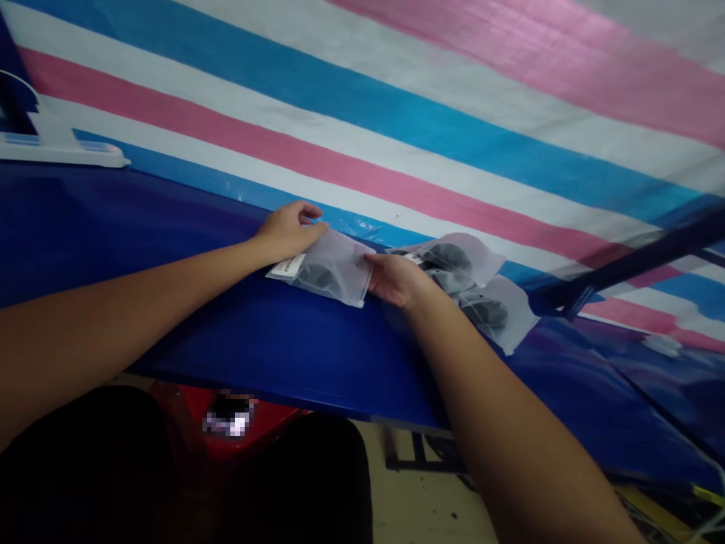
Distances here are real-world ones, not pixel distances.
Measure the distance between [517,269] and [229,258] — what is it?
1.992 ft

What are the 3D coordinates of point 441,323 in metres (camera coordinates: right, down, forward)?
(0.083, 0.074, 0.280)

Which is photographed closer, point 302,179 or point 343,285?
point 343,285

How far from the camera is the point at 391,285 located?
316mm

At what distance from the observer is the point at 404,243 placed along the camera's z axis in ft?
1.829

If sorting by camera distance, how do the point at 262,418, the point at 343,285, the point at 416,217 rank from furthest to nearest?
the point at 416,217, the point at 262,418, the point at 343,285

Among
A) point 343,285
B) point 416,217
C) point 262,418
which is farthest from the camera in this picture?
point 416,217

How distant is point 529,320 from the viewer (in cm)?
47.5

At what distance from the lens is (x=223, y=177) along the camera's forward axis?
16.81 inches

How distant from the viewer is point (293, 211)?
0.935 feet

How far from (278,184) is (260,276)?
312 millimetres

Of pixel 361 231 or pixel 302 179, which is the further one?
pixel 361 231

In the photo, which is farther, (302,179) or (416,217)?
(416,217)

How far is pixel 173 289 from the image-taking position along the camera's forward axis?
0.188m

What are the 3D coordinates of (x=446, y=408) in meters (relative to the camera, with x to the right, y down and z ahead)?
(0.078, 0.175, 0.254)

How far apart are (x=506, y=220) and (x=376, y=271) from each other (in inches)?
13.25

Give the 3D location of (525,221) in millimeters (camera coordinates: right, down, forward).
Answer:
(310, -134, 521)

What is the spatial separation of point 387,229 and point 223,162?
0.376 meters

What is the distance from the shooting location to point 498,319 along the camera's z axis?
15.57 inches

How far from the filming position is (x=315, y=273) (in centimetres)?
28.3

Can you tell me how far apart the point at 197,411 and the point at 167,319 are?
0.328 meters

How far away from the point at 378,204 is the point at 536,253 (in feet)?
1.223

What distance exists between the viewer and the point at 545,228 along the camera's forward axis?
0.533 m
